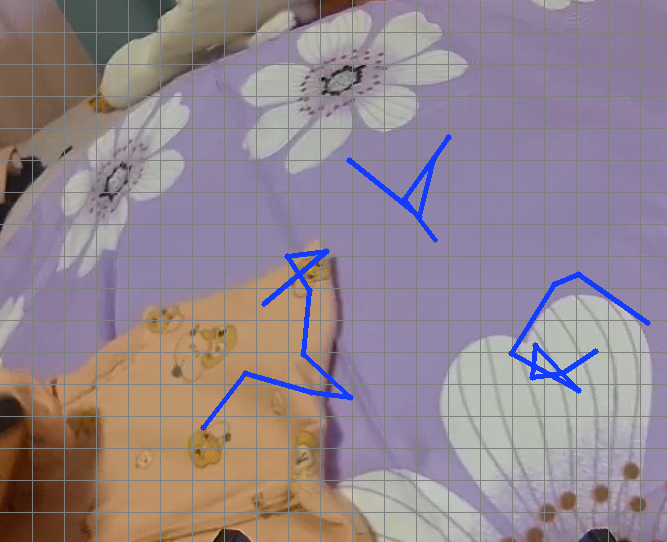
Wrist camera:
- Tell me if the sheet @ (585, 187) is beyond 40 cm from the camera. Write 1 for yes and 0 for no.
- 0
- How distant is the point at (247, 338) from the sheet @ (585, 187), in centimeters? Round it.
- Around 20 cm
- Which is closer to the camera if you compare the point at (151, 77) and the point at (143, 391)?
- The point at (143, 391)
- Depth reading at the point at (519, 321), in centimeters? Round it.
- Around 21 cm
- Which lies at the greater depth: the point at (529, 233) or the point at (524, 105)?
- The point at (524, 105)
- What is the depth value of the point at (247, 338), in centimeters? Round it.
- Around 27 cm
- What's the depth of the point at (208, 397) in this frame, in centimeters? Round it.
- Around 25 cm
